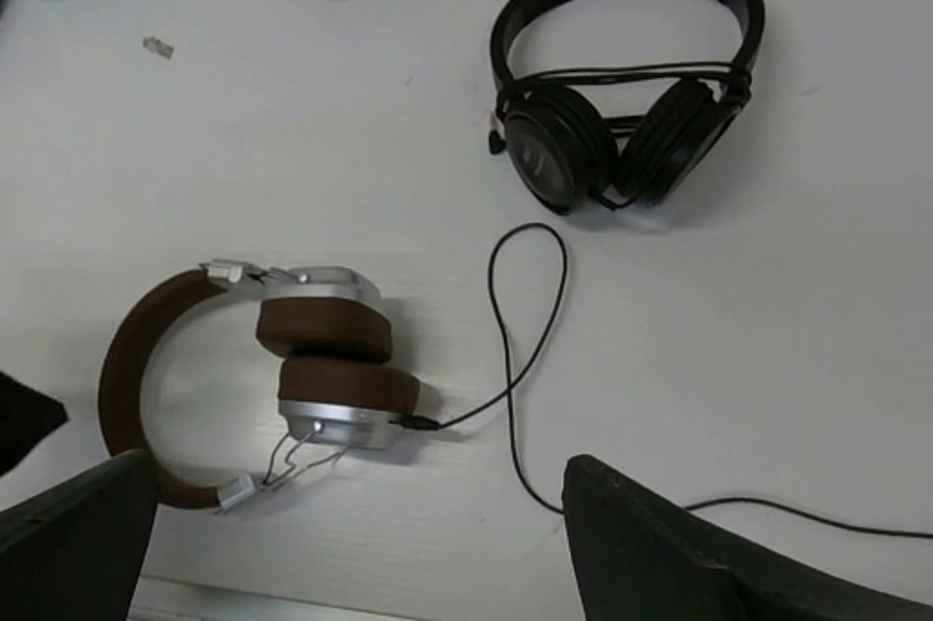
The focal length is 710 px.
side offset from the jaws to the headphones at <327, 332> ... left: 1.0 in
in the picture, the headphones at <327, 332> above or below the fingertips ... above
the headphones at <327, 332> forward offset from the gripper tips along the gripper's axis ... 7.2 in
